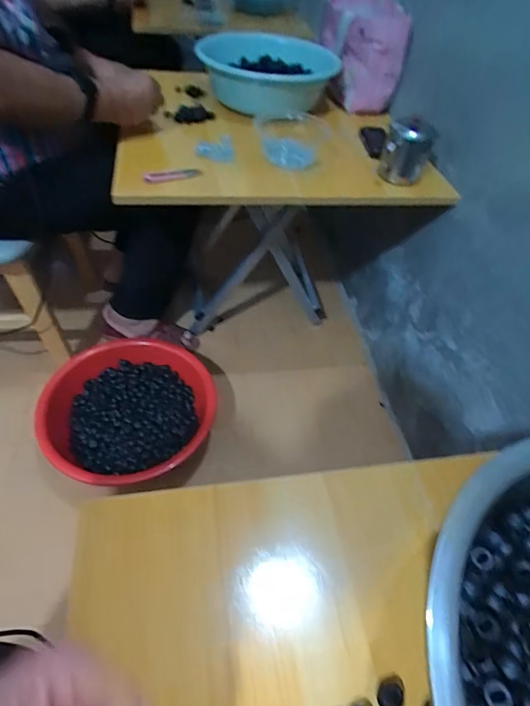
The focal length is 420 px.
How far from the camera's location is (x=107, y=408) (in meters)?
0.898

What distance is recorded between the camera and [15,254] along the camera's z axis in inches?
29.51

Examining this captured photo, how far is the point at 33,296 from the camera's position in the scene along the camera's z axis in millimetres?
840

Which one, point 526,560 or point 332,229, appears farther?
point 332,229

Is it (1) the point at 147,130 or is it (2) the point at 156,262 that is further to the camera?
(2) the point at 156,262

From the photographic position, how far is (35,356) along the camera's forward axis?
1048 mm

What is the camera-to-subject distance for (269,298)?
121.8cm

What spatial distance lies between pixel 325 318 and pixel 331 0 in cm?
73.1

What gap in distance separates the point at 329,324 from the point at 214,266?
0.350m

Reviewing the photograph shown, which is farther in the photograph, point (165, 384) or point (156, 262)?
point (156, 262)

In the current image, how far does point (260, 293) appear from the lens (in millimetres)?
1280

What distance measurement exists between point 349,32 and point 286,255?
1.530 feet

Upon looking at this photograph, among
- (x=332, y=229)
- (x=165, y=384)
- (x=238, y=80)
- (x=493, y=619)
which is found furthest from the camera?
(x=332, y=229)

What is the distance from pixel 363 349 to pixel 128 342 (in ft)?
1.942

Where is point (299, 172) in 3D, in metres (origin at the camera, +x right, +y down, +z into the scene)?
(0.064, -0.335, 0.786)

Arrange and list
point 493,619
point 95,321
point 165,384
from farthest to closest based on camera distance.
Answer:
point 95,321 → point 165,384 → point 493,619

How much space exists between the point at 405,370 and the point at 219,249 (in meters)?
0.549

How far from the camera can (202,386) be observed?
0.947 m

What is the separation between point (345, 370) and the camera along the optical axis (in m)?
1.081

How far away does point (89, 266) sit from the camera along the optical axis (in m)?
1.150

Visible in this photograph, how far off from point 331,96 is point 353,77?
62mm

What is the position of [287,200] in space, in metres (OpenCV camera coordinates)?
(0.038, -0.256, 0.715)

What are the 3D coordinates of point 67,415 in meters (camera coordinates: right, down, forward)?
(-0.422, 0.134, 0.906)
